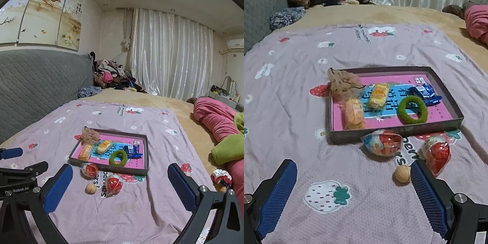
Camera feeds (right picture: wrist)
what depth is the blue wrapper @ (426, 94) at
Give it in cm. Approximately 43.7 centimeters
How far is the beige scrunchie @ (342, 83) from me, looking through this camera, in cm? Approximately 43.2 centimeters
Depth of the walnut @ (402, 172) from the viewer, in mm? Approximately 291 millimeters
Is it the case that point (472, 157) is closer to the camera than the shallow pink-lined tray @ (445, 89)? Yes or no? Yes
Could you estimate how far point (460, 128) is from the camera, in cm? Approximately 39.4 centimeters
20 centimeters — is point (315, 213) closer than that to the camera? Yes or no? No
